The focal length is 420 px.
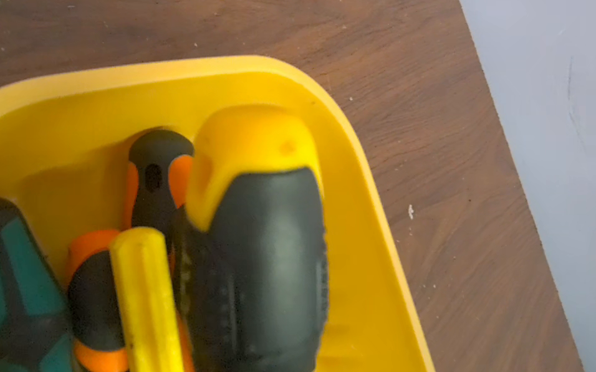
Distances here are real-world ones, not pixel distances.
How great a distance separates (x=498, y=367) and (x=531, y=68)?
296mm

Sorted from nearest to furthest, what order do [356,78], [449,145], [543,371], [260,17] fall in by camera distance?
[260,17] < [356,78] < [449,145] < [543,371]

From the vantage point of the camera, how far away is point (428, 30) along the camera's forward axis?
0.406 m

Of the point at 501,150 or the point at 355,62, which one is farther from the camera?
the point at 501,150

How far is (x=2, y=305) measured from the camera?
10.8 centimetres

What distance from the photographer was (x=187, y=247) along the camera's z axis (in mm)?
70

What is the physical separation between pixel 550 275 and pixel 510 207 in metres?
0.099

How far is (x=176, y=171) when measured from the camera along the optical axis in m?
0.150

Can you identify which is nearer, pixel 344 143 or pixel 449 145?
pixel 344 143

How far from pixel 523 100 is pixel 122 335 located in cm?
49.5

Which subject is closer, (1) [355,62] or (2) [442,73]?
(1) [355,62]

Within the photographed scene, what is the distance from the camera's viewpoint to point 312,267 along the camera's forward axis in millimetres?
70

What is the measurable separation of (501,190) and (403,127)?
0.169 m

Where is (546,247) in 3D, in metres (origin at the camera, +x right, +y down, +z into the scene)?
(0.281, 0.063, 0.526)

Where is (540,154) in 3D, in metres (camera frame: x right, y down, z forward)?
(0.266, -0.034, 0.503)

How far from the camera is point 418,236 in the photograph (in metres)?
0.327

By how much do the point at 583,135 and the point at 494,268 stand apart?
7.36 inches

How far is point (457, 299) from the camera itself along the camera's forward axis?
1.150ft

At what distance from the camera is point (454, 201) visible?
14.81 inches

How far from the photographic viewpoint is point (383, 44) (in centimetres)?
34.1

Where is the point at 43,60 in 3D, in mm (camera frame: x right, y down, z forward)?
(-103, -47, 156)

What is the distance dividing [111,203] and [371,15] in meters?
0.257

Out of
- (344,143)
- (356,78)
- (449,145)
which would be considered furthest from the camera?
(449,145)
